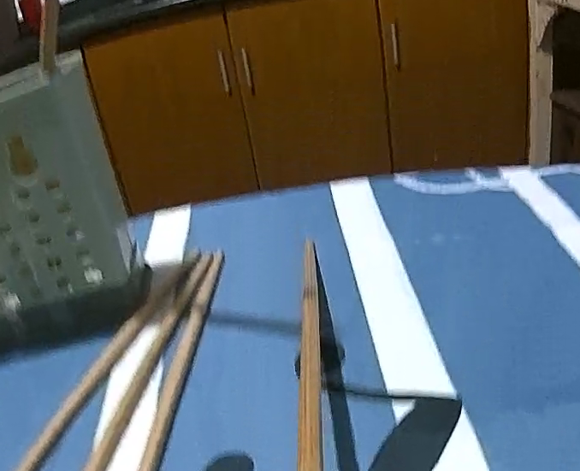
What's the distance from my viewpoint to the spot at pixel <365, 298> in metres? Digits only. -> 0.28
What is the distance between the camera and the spot at pixel <358, 65> in metres? Digits only. -> 1.37
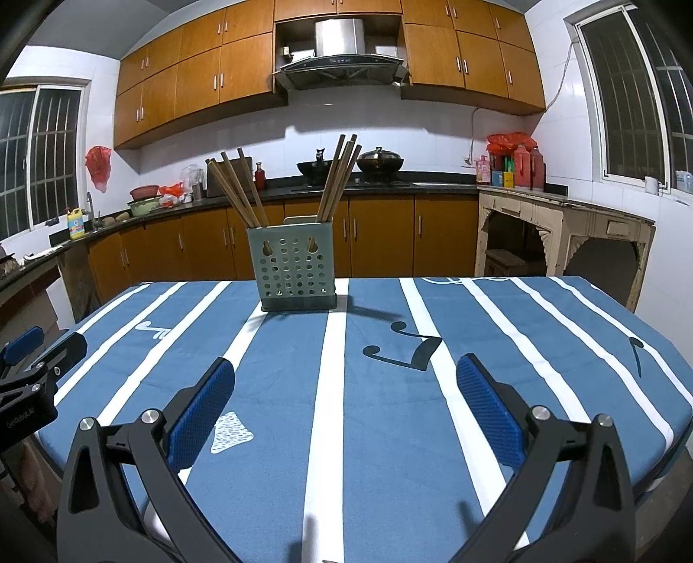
What's the distance from my viewpoint to the spot at pixel <390, 63> in metres? Digits only. -> 1.28
What is the distance between the camera and the spot at pixel <212, 292> in metres? Digits only. -> 0.53
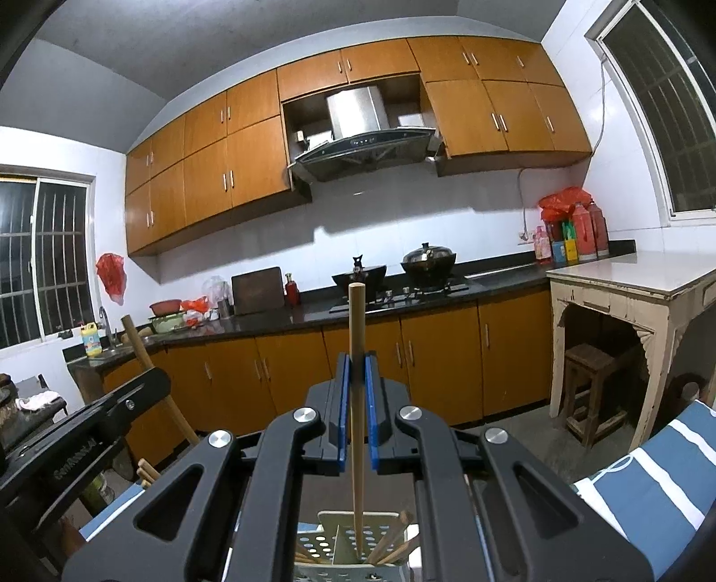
What's the distance from my viewpoint to the spot at pixel <156, 428> in metres? Digits only. -> 1.25
What is the distance between the camera and the spot at pixel <266, 299> in metres? Digits only. -> 1.94
